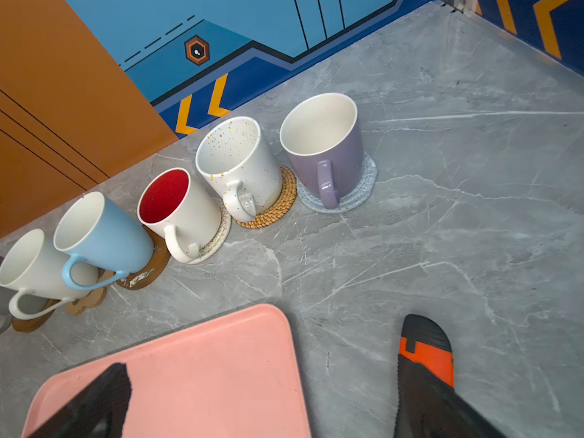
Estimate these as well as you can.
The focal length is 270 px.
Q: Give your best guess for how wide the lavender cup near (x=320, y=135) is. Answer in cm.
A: Approx. 7.6 centimetres.
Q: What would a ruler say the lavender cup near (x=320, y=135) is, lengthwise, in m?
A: Approx. 0.114 metres.
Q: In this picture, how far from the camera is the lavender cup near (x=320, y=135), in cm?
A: Approx. 33.8 centimetres.
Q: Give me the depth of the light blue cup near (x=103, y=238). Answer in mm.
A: Approx. 340 millimetres.
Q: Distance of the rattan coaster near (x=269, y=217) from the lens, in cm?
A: Approx. 37.2 centimetres.
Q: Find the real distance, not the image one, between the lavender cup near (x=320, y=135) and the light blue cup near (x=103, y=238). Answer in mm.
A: Approx. 298 millimetres.
